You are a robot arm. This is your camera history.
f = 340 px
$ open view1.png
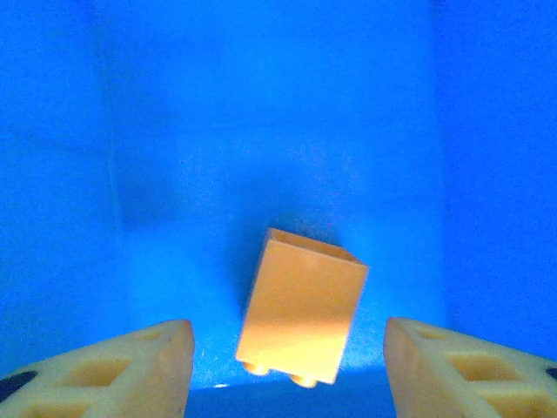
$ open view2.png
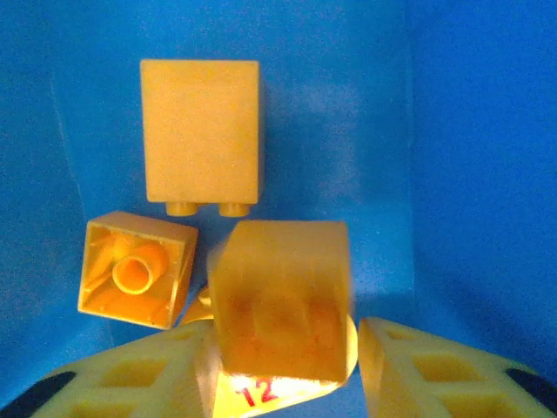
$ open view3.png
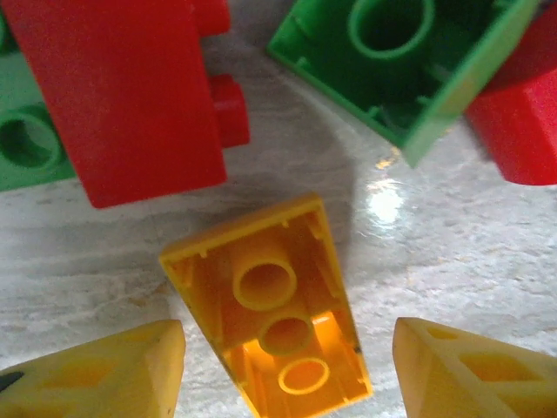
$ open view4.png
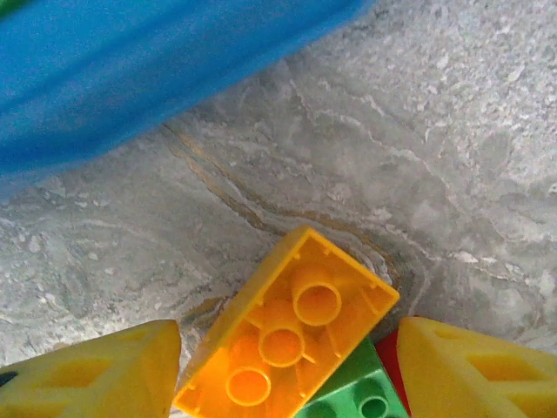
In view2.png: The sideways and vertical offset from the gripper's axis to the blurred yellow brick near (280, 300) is 0 cm to the left and 2 cm up.
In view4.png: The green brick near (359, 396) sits 3 cm from the gripper's fingertips.
